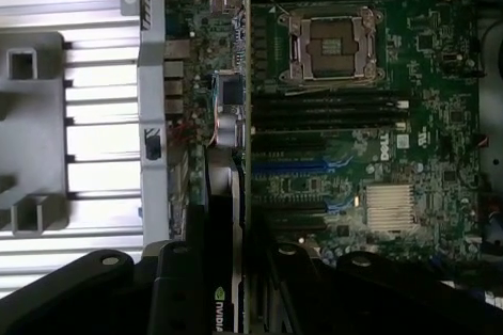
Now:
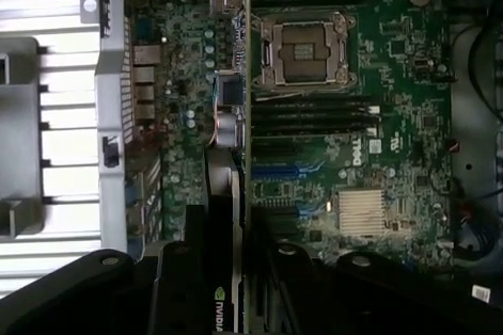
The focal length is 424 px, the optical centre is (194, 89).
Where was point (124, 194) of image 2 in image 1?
[166, 187]
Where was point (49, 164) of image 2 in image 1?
[74, 160]
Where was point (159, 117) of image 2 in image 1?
[187, 112]
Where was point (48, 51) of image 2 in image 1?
[73, 46]
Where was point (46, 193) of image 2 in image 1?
[71, 189]
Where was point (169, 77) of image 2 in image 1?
[196, 72]
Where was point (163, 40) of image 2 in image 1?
[192, 34]
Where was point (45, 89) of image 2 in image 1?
[70, 84]
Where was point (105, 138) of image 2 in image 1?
[145, 130]
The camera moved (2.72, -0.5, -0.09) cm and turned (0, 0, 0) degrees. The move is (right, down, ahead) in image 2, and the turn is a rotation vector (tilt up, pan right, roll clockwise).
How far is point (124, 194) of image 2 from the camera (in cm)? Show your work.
In image 1: (166, 187)
Lens distortion: small
With the camera's turn undone = (166, 187) rotated by (0, 0, 0) degrees = (166, 187)
Disparity in x = 166 - 124 = 42 px
Pixels from centre = 166 - 194 = -28 px
Depth = (focal length × move right - pixels from centre × move ahead) / disparity = (424 × 2.72 - (-28) × (-0.09)) / 42 = (1153.28 - 2.52) / 42 = 1150.76 / 42 = 27.4 cm
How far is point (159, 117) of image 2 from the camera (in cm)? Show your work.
In image 1: (187, 112)
Lens distortion: small
With the camera's turn undone = (187, 112) rotated by (0, 0, 0) degrees = (187, 112)
Disparity in x = 187 - 159 = 28 px
Pixels from centre = 187 - 194 = -7 px
Depth = (focal length × move right - pixels from centre × move ahead) / disparity = (424 × 2.72 - (-7) × (-0.09)) / 28 = (1153.28 - 0.63) / 28 = 1152.65 / 28 = 41.2 cm
